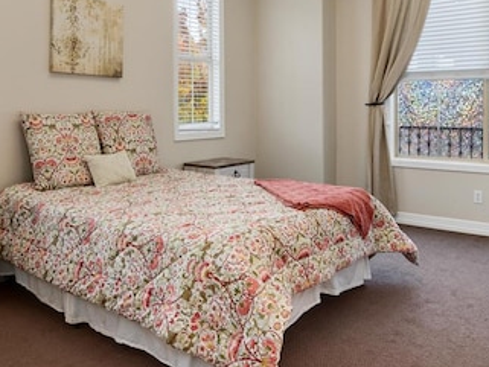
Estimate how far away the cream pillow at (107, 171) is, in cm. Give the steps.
Edge pixels: (89, 172), (133, 165)
Physical span ≈ 33.2 cm
Span in the image = sqrt((133 - 89)^2 + (172 - 165)^2) = 45 px
Focal length ≈ 460 px
Depth = focal length * physical span / span in the image = 460 * 33.2 / 45 = 339.4 cm
